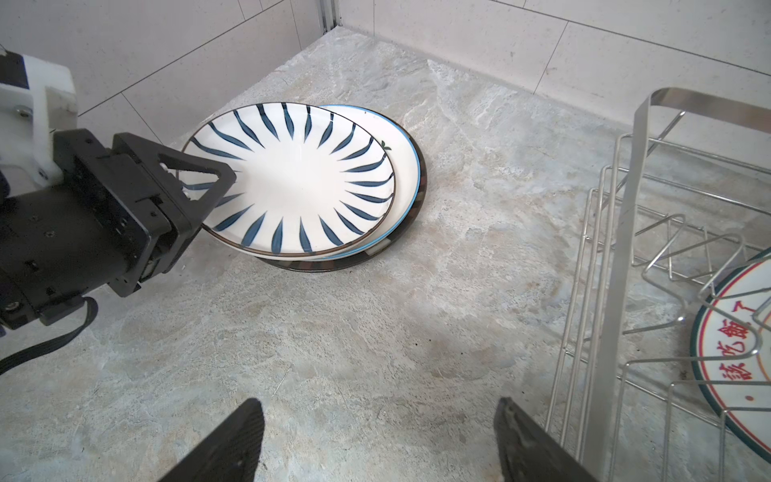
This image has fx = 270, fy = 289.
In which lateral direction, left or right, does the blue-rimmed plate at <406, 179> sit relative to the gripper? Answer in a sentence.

Relative to the gripper, the blue-rimmed plate at <406, 179> is on the right.

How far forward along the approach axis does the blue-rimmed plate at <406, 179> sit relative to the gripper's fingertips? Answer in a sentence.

To be level with the blue-rimmed plate at <406, 179>, the gripper must still advance 23cm.

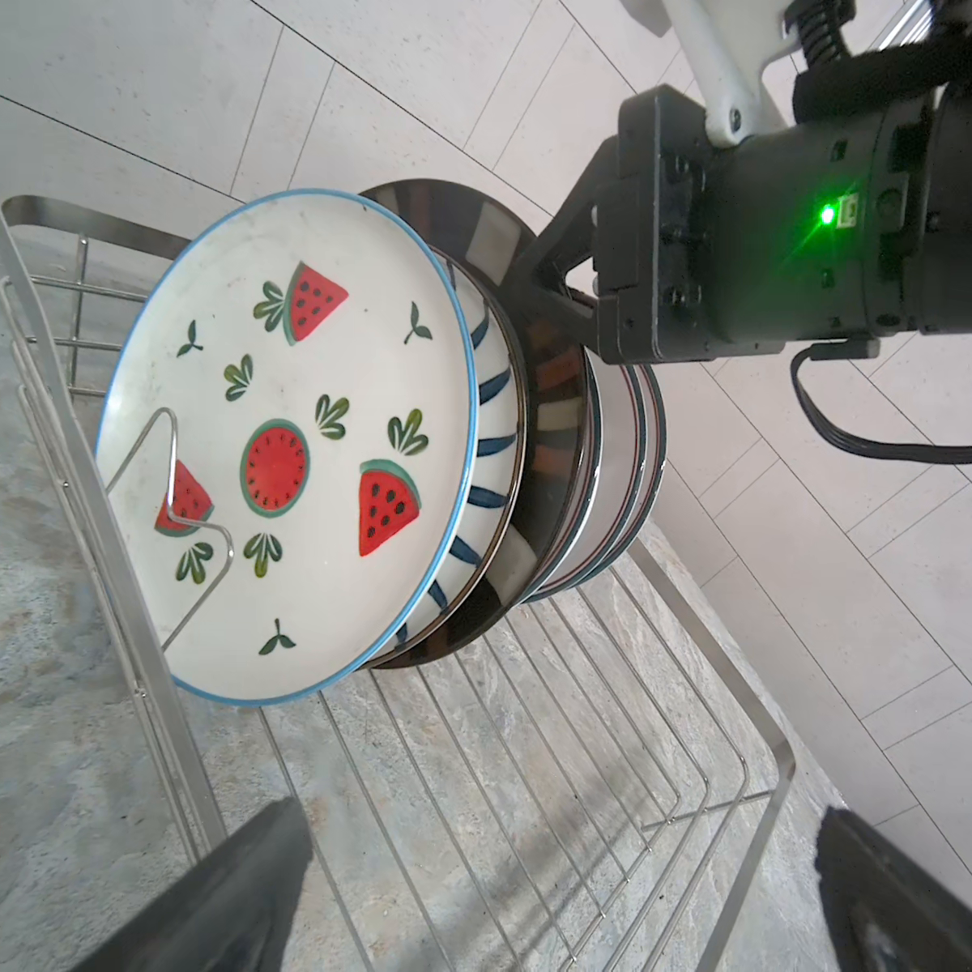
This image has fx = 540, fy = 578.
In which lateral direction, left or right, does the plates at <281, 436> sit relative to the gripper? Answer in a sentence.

Relative to the gripper, the plates at <281, 436> are on the left.

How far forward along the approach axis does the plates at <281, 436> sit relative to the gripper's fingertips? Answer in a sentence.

To be level with the plates at <281, 436>, the gripper must still advance 17cm.

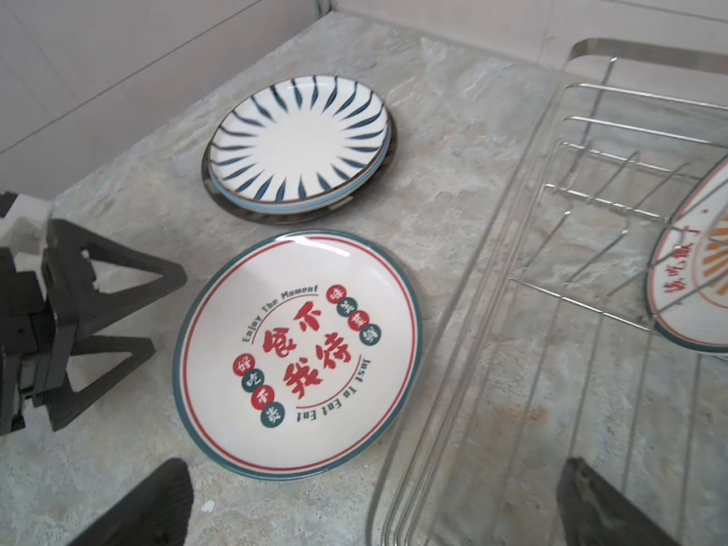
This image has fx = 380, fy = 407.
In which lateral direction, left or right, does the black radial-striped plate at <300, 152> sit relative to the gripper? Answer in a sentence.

Relative to the gripper, the black radial-striped plate is on the left.

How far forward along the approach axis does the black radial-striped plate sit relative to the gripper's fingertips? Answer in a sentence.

To be level with the black radial-striped plate, the gripper must still advance 37cm.

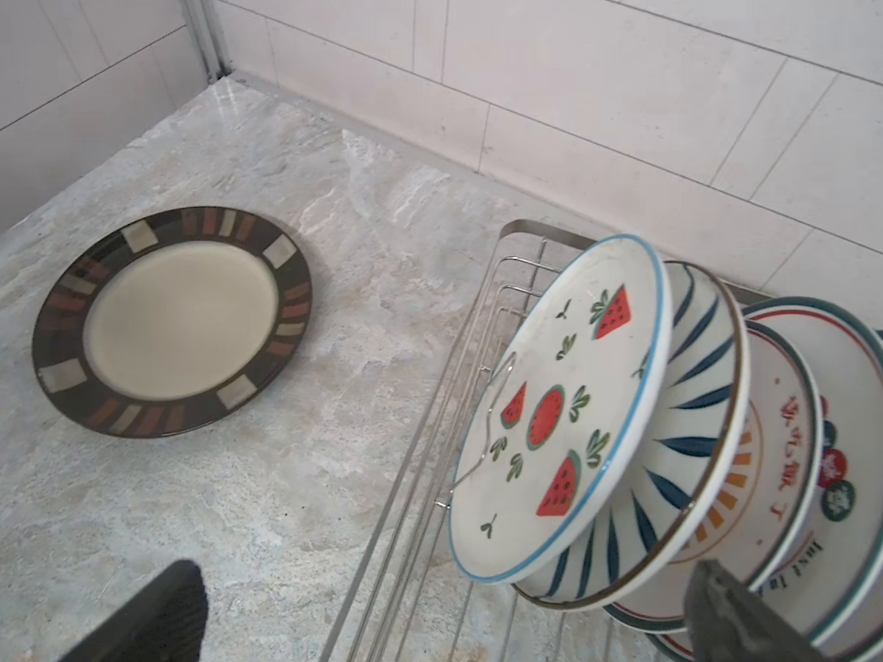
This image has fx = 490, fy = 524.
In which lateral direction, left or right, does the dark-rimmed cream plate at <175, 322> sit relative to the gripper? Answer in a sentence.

Relative to the gripper, the dark-rimmed cream plate at <175, 322> is on the left.

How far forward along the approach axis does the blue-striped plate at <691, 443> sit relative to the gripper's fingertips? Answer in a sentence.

To be level with the blue-striped plate at <691, 443>, the gripper must still advance 12cm.

